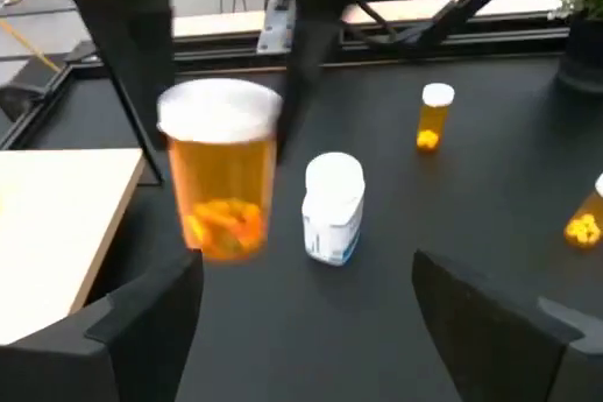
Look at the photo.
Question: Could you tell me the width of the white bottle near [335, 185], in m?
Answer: 0.042 m, roughly.

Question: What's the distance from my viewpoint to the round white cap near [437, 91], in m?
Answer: Somewhere near 0.345 m.

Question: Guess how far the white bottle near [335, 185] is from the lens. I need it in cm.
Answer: Close to 26.4 cm.

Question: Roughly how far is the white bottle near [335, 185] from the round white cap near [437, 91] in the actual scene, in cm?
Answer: Approximately 16.3 cm.

